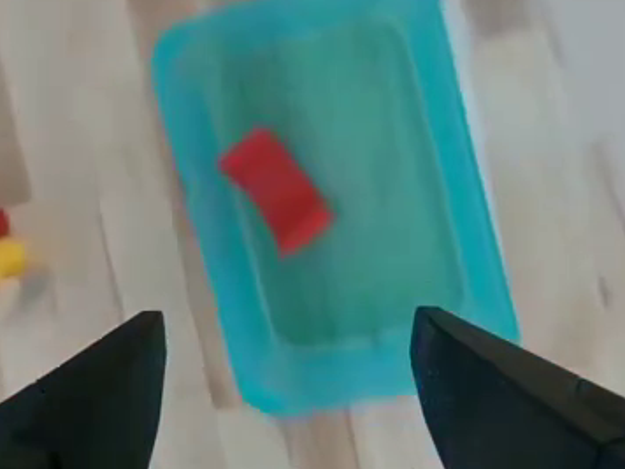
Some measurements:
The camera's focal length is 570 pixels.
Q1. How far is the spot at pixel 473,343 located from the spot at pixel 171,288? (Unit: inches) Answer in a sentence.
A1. The spot at pixel 171,288 lies at a distance from the spot at pixel 473,343 of about 10.3 in.

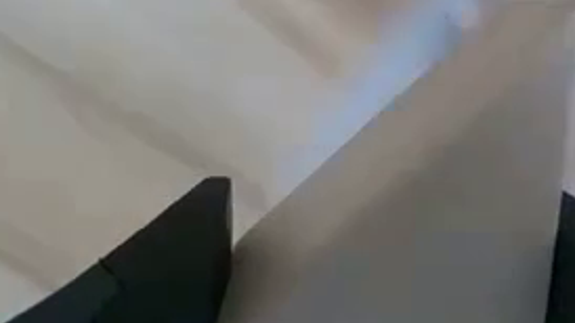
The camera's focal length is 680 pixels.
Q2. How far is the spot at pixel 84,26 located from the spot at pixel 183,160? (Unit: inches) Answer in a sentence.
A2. The spot at pixel 183,160 lies at a distance from the spot at pixel 84,26 of about 2.5 in.

